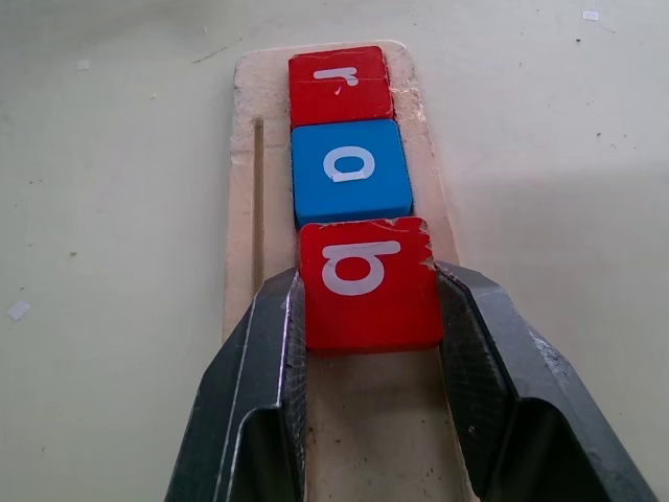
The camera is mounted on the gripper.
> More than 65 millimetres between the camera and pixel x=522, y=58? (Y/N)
Y
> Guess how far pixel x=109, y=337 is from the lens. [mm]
Roughly 105 millimetres
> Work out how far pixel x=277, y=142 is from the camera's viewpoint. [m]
Roughly 0.127 metres
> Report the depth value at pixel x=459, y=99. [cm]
Roughly 13.7 centimetres
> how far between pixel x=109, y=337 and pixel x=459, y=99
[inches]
Roughly 5.0 inches
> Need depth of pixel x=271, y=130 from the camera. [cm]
Roughly 12.9 centimetres
